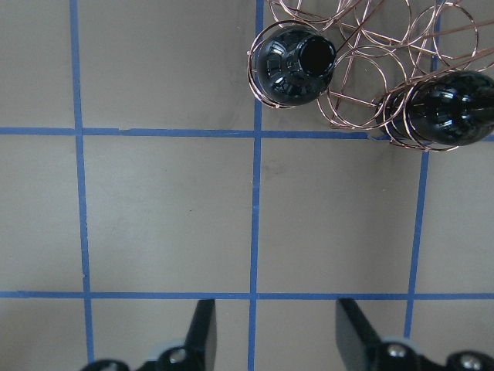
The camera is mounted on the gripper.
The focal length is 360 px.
Quick one: lateral offset from the jaws to the bottle at (296, 58) in m? Leave out the unit. Positive means right.
0.020
What distance along the pointing axis separates the jaws from the bottle at (296, 58) in m? Leave out the unit.
0.096
Looking at this wrist-camera photo, should the end effector go up or down to be pointed right at the bottle at (296, 58)?
up
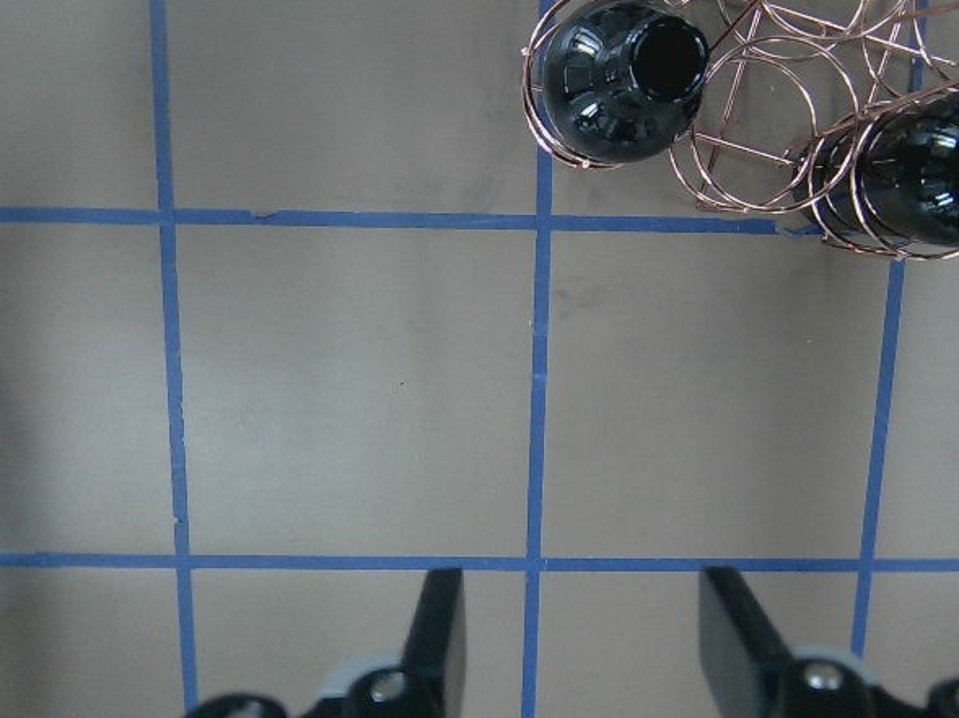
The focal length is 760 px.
Quick one: lateral offset from the jaws to the bottle at (624, 65) in m? Leave out the unit. Positive means right.
0.020
What distance along the pointing axis separates the jaws from the bottle at (624, 65) in m? Leave out the unit.
0.096
Looking at this wrist-camera photo, should the end effector go up or down to be pointed right at the bottle at (624, 65)?
up
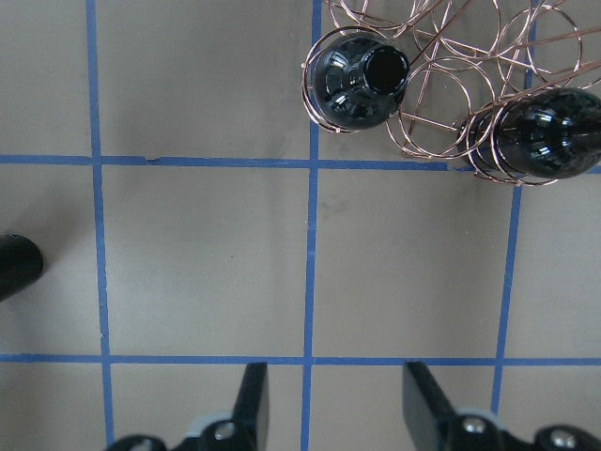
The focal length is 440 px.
Quick one: lateral offset from the jaws to the bottle at (360, 72) in m? Leave out the unit. Positive means right.
0.020
What distance along the pointing axis separates the jaws from the bottle at (360, 72) in m? Leave out the unit.
0.098
Looking at this wrist-camera photo, should the end effector go up or down to be pointed right at the bottle at (360, 72)?
up
